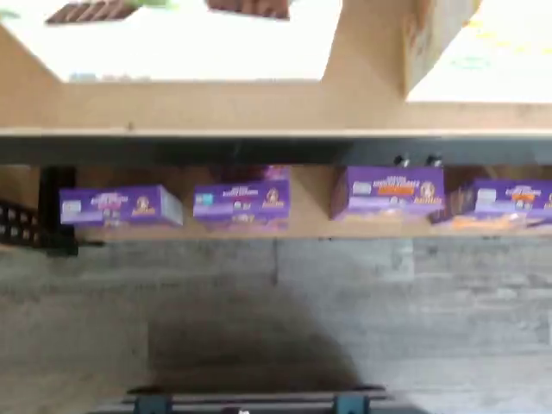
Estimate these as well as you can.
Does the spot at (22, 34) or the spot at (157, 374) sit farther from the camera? spot at (157, 374)
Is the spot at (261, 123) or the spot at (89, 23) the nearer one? spot at (89, 23)
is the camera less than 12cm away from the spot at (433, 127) No
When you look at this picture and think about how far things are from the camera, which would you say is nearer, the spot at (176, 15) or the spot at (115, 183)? spot at (176, 15)
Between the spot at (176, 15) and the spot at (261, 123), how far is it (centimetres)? 8.5
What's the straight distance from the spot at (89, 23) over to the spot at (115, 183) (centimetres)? 77.4
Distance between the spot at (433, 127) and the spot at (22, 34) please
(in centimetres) 20.6
